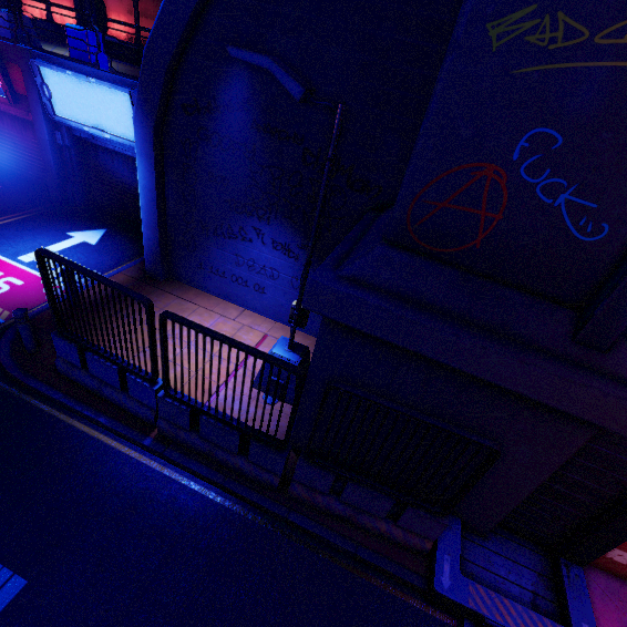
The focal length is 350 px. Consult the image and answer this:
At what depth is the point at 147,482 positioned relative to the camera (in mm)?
6230

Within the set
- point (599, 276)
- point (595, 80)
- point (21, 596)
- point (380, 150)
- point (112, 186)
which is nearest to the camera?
point (595, 80)

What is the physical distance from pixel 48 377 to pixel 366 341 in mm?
6540

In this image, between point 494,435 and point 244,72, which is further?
point 244,72

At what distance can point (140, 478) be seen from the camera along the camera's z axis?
6.26 metres

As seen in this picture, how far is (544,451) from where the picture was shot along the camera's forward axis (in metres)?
4.95

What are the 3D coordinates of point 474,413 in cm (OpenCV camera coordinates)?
(232, 144, 506)

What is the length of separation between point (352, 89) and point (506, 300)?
488 cm

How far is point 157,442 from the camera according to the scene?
663cm

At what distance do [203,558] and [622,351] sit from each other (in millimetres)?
6419

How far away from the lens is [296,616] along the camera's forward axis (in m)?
5.16

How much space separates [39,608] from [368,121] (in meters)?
9.07

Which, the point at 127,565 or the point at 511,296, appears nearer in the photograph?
the point at 511,296

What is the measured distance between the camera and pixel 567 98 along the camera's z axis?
3349mm

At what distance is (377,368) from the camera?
5298 millimetres

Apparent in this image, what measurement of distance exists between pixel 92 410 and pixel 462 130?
7641 mm

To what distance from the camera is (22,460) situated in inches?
242

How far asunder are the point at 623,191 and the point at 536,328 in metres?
1.67

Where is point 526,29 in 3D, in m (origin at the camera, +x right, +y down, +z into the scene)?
(1.98, -2.64, 3.22)

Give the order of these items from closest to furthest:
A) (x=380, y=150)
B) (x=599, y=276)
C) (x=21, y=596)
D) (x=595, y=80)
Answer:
1. (x=595, y=80)
2. (x=599, y=276)
3. (x=21, y=596)
4. (x=380, y=150)

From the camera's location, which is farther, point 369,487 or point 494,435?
point 369,487

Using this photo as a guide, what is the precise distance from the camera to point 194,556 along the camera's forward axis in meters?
5.50

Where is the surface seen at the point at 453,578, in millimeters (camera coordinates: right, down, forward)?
(2197, 4136, 5529)
